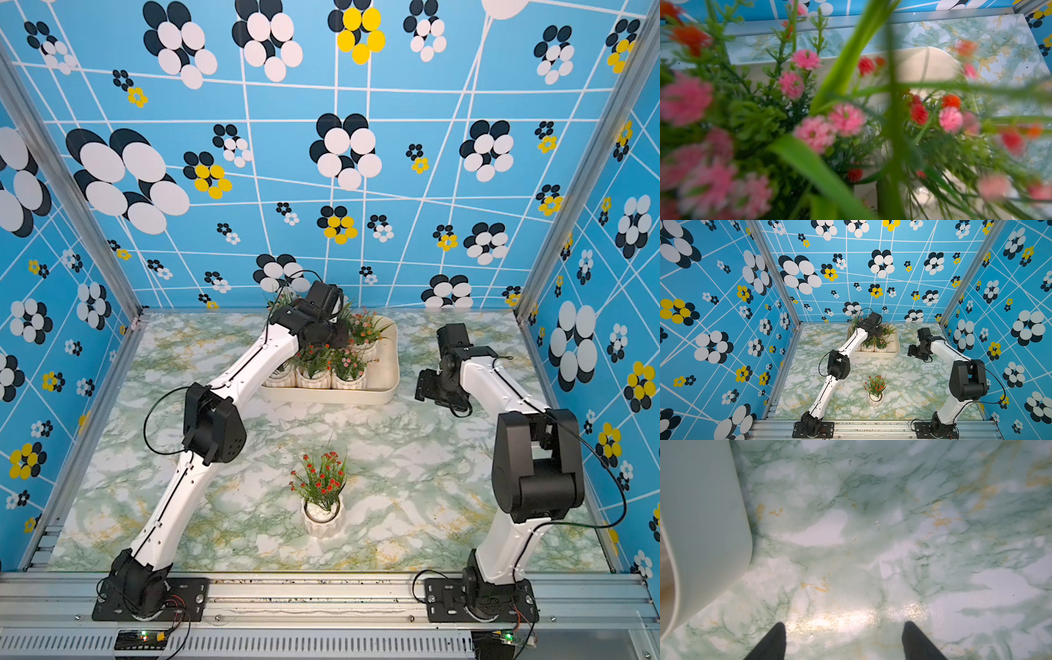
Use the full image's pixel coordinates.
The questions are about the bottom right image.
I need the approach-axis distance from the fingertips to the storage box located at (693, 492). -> 37 millimeters
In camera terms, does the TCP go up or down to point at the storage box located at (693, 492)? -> Up
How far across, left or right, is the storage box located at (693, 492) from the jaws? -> 88 millimeters to the left
